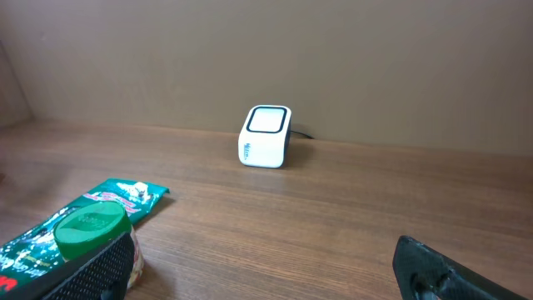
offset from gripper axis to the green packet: 28.2 cm left, then 17.9 cm down.
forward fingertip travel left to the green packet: 16.6 cm.
